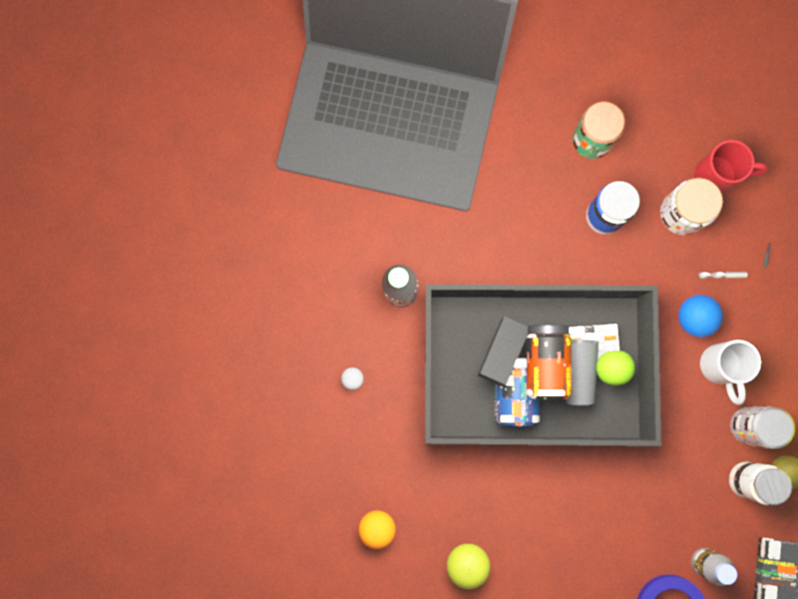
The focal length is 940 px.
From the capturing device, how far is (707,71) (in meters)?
1.701

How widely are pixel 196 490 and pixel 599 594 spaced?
720 millimetres

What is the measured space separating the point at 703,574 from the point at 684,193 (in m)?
0.630

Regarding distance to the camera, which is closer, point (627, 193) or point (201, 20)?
point (627, 193)

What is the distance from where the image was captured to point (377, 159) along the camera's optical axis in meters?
1.687

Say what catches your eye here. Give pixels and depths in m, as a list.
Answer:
- mug (728, 166): 1.677 m
- bottle (400, 286): 1.492 m

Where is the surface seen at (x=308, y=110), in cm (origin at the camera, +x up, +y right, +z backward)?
(34.3, -16.4, -170.1)

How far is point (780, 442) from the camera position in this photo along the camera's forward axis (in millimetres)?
1505

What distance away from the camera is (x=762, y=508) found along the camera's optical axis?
63.50 inches

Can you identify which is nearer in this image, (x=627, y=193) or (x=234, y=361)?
(x=627, y=193)

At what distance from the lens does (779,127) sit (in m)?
1.686

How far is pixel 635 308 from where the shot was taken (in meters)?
1.654

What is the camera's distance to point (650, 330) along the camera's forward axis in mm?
1551

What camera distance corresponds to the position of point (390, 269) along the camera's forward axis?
1.541m

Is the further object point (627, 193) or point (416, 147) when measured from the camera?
point (416, 147)

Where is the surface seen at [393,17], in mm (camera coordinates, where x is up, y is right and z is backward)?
(479, -9, -1596)

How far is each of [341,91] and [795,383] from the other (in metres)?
0.955

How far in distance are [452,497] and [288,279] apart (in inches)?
18.94
